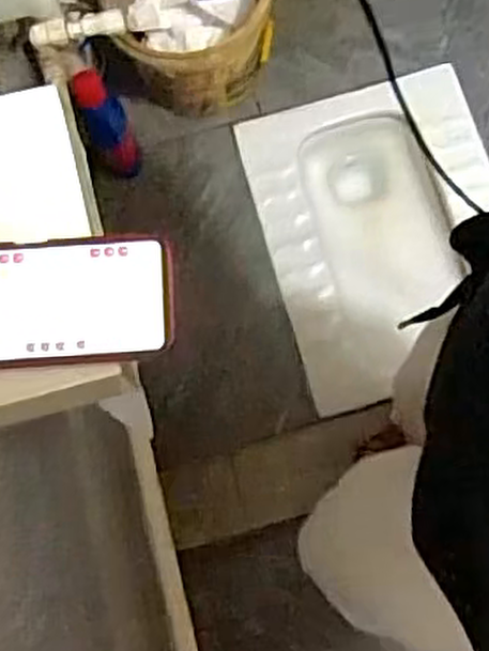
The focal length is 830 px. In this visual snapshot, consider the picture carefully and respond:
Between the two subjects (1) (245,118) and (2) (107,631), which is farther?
(1) (245,118)

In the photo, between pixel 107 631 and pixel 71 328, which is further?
pixel 107 631

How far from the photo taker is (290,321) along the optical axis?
133.3 cm

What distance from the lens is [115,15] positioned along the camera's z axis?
108.5cm

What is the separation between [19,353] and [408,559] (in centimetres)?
39.0

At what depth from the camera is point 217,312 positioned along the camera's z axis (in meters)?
1.32

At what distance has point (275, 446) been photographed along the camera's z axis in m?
1.32

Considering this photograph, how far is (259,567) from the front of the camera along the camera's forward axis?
4.374 ft

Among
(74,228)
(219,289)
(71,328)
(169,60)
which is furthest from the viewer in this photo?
(219,289)

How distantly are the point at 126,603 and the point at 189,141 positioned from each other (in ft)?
2.44

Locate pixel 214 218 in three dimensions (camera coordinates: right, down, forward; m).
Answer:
(-0.050, -0.178, 1.379)

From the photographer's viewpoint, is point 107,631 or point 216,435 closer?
point 107,631

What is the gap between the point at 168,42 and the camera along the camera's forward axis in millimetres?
1357

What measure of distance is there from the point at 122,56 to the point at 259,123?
0.32 m

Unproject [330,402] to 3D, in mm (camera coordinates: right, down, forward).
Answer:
(136, 120, 1345)

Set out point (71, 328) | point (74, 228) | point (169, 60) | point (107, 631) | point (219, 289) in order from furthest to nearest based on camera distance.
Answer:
point (219, 289) → point (169, 60) → point (107, 631) → point (74, 228) → point (71, 328)

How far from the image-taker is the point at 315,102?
4.666 ft

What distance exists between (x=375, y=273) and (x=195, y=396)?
0.35m

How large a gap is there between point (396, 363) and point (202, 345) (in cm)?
31.6

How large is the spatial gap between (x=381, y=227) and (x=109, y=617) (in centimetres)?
75.0

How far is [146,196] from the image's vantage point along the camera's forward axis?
4.466ft

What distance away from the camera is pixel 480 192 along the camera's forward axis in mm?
1367

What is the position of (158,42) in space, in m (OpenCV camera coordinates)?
(-0.145, -0.475, 1.358)
